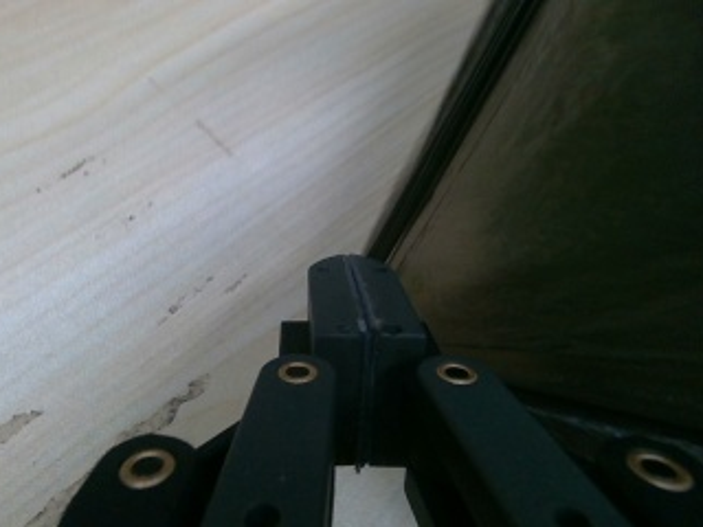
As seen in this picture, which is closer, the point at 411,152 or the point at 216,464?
the point at 216,464

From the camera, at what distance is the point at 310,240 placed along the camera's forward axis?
0.160 m

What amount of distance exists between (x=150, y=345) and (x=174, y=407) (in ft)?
0.062

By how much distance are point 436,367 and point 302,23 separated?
17.6cm

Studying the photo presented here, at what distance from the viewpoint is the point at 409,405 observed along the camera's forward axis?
8.0cm

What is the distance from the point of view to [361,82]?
196 mm

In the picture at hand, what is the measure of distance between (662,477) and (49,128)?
18.0cm

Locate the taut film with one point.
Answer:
[611,220]

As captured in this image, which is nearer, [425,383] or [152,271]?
[425,383]

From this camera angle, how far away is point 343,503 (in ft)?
0.406

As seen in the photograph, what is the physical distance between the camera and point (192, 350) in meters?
0.134

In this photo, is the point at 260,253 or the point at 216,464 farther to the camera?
the point at 260,253

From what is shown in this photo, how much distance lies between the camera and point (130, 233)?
14.4cm

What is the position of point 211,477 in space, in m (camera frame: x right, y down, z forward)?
(-0.019, 0.028, 0.061)

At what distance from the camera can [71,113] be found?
6.13 inches

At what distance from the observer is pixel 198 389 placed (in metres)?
0.130

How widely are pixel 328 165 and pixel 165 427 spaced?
0.103 metres

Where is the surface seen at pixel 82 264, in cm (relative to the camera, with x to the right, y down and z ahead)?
(-8.1, 0.0, 13.6)
